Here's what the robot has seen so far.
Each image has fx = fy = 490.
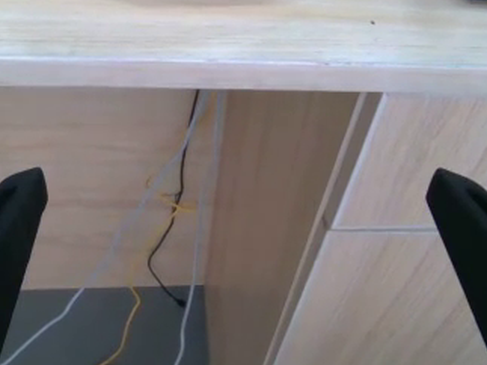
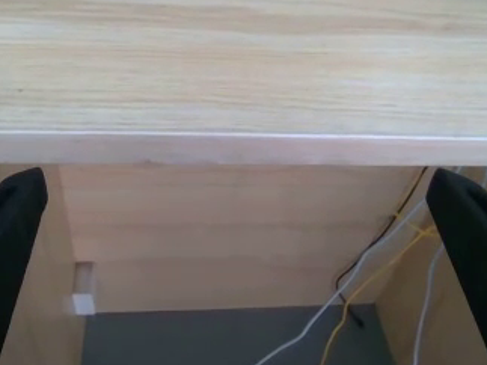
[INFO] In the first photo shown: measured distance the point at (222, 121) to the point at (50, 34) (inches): 23.2
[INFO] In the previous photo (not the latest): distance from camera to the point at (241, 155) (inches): 28.0
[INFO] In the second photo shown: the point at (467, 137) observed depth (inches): 9.9
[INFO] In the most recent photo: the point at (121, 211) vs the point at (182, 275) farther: point at (182, 275)
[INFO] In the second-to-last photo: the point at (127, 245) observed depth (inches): 43.2
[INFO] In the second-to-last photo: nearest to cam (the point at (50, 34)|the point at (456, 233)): point at (456, 233)
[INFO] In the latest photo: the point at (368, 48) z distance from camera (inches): 12.2
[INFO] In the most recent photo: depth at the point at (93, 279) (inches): 39.5
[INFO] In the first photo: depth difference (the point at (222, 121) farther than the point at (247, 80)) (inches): 22.6
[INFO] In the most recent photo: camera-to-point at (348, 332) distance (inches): 47.6
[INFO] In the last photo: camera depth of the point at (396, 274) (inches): 46.1
